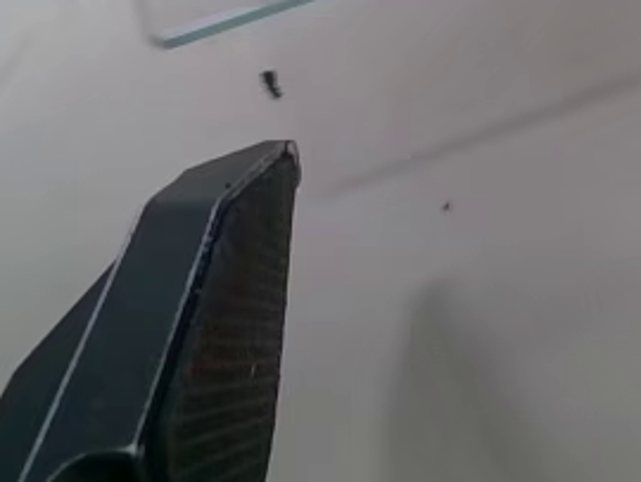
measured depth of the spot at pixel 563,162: 14.2 cm
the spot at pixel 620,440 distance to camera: 12.2 cm
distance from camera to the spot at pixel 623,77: 14.6 cm
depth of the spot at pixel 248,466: 7.9 cm
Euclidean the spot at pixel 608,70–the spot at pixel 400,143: 3.6 cm
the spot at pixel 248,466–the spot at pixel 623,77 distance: 9.7 cm
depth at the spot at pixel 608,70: 14.7 cm
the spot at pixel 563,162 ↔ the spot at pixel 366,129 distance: 3.1 cm
